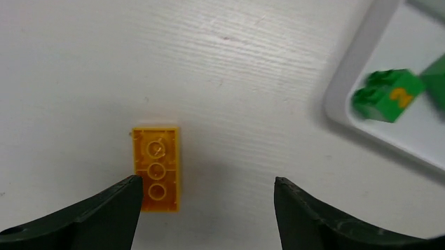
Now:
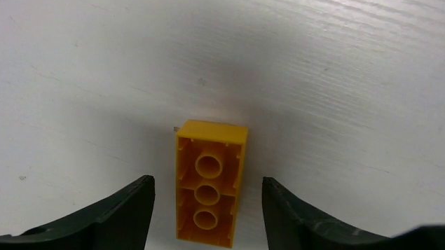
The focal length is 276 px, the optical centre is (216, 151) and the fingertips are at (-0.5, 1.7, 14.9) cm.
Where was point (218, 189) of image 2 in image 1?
[164, 166]
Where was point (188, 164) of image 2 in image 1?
[141, 151]
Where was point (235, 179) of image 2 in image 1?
[174, 157]
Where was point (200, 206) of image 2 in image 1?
[153, 182]
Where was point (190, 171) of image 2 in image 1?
[144, 156]
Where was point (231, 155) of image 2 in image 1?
[169, 141]
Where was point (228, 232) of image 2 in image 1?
[175, 198]
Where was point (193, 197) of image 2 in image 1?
[147, 175]
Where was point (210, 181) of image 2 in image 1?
[157, 161]
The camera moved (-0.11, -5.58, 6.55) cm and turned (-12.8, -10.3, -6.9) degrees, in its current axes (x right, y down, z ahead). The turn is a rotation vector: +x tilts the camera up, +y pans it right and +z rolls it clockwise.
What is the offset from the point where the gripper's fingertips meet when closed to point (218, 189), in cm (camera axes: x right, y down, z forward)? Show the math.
Match in image 1: (164, 166)
Lens distortion: small
Without the rotation = (164, 166) rotated by (12.8, 10.3, 6.9) degrees = (216, 101)
Shift in y = 101 - 189 = -88 px
Pixels from centre = 101 - 151 = -50 px
Depth = (focal length × move down - pixels from centre × move ahead) / shift = (276 × (-5.58) - (-50) × 6.55) / (-88) = (-1540.08 - (-327.5)) / (-88) = -1212.58 / (-88) = 13.8 cm
Right of the camera = (x - centre x) × depth / focal length = (218 - 216) × 13.8 / 276 = 0.1 cm
Down from the camera = (y - centre y) × depth / focal length = (189 - 151) × 13.8 / 276 = 1.9 cm
From the fingertips = (right, down, depth) - fingertips = (0.1, 1.9, 13.8) - (-0.5, 1.7, 14.9) = (0.6, 0.2, -1.1) cm
If I closed now, would that point be between the fingertips? yes
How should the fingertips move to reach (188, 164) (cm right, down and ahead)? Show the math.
Match in image 1: (141, 151)
Lens distortion: small
Without the rotation = (141, 151) rotated by (12.8, 10.3, 6.9) degrees = (195, 83)
Shift in y = 83 - 164 = -81 px
Pixels from centre = 83 - 151 = -68 px
Depth = (focal length × move down - pixels from centre × move ahead) / shift = (276 × (-5.58) - (-68) × 6.55) / (-81) = (-1540.08 - (-445.4)) / (-81) = -1094.68 / (-81) = 13.5 cm
Right of the camera = (x - centre x) × depth / focal length = (188 - 216) × 13.5 / 276 = -1.4 cm
Down from the camera = (y - centre y) × depth / focal length = (164 - 151) × 13.5 / 276 = 0.6 cm
From the fingertips = (right, down, depth) - fingertips = (-1.4, 0.6, 13.5) - (-0.5, 1.7, 14.9) = (-0.9, -1.1, -1.4) cm
If I closed now, would that point be between the fingertips? maybe
